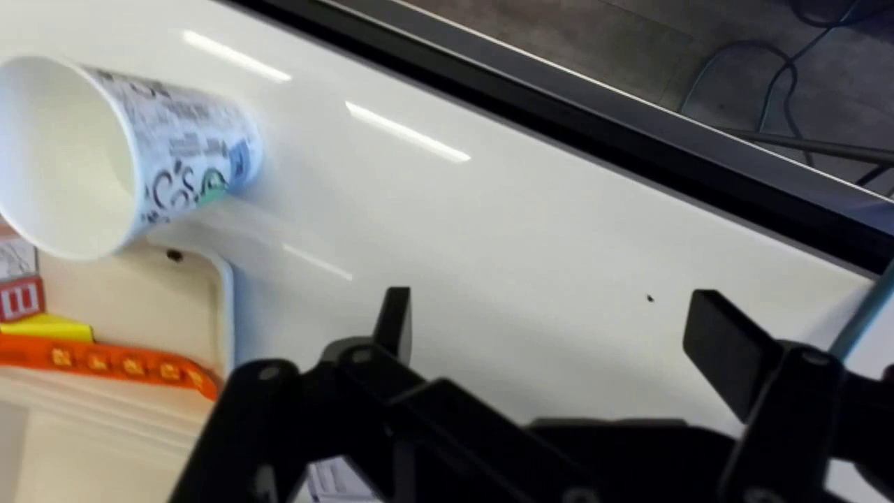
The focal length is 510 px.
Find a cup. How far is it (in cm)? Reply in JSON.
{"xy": [128, 147], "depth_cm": 21.0}
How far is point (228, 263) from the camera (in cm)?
35.2
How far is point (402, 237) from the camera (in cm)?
31.8
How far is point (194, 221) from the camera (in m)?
0.35
